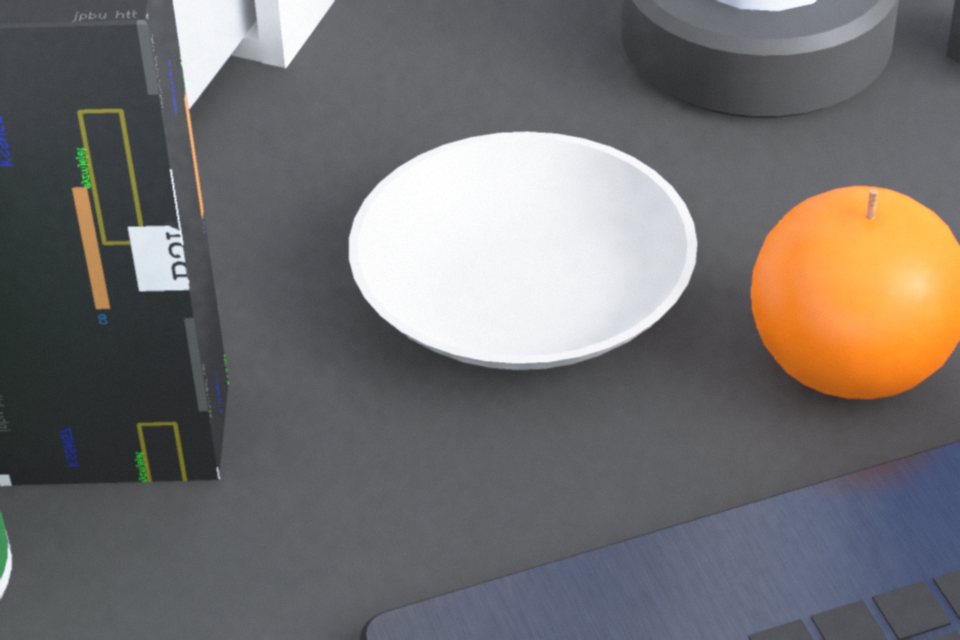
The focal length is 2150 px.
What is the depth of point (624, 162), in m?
0.725
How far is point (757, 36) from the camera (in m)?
0.756
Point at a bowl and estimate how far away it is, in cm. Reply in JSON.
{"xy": [522, 249], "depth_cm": 72.4}
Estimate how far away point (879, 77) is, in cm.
79.5
